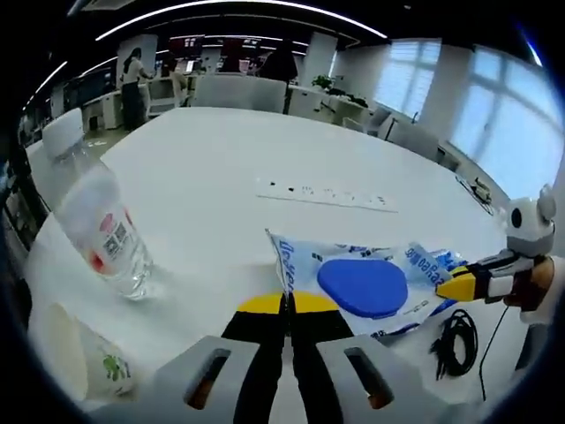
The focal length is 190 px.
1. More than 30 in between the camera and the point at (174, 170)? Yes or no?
No
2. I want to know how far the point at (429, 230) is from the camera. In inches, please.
The point at (429, 230) sits about 12.8 in away.
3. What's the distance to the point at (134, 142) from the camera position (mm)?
Close to 365 mm.
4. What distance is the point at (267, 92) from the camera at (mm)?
Roughly 790 mm from the viewpoint.
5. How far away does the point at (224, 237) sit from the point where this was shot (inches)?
Estimated at 8.7 in.
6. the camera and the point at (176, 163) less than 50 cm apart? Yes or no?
Yes
